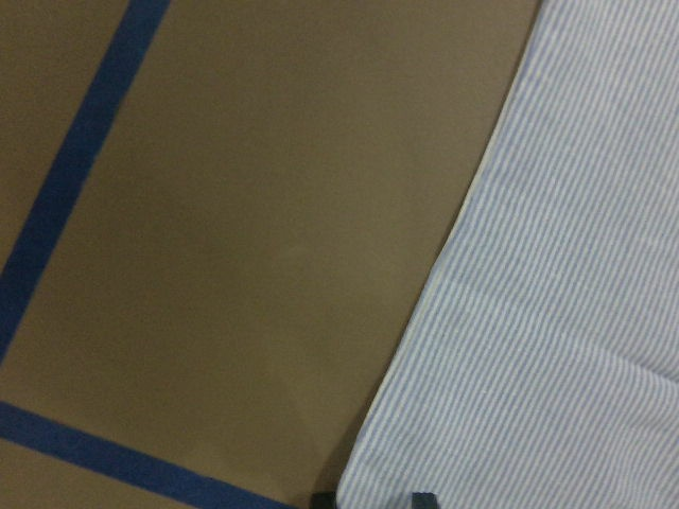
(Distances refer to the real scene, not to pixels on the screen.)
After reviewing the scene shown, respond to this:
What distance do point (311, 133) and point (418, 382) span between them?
3.29 inches

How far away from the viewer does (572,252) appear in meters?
0.161

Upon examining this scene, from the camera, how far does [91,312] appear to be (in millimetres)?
141

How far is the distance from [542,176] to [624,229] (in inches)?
1.34

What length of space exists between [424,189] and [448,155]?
0.043 ft

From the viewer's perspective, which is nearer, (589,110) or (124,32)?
(124,32)

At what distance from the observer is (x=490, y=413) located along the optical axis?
0.517ft

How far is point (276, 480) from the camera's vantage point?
0.150 metres

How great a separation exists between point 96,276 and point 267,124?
0.066 meters

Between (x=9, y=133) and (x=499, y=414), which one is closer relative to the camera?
(x=9, y=133)

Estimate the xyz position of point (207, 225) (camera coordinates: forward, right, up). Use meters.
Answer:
(0.145, -0.039, 0.009)

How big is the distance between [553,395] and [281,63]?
0.443ft

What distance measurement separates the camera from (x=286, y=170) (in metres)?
0.148

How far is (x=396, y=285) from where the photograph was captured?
15.5 cm

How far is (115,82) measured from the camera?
140mm

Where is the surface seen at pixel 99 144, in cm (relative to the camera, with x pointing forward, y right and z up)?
(14.0, -6.8, 3.2)

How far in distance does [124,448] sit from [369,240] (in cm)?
9.5

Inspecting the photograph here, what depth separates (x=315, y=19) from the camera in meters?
0.148

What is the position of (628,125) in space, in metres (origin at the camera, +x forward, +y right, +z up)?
(0.164, 0.096, 0.044)

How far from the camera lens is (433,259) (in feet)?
0.513
